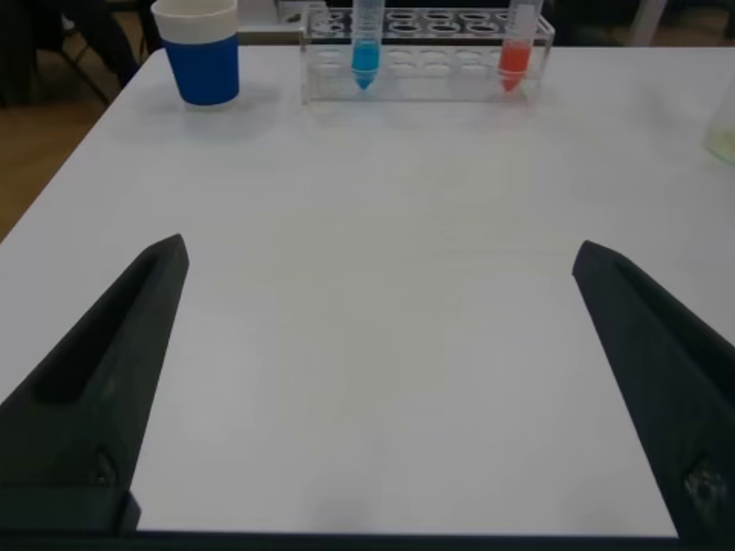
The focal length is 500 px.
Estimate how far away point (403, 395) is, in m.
0.256
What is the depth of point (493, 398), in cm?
25.4
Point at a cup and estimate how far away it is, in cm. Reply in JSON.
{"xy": [198, 22], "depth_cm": 42.2}
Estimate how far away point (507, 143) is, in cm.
44.1
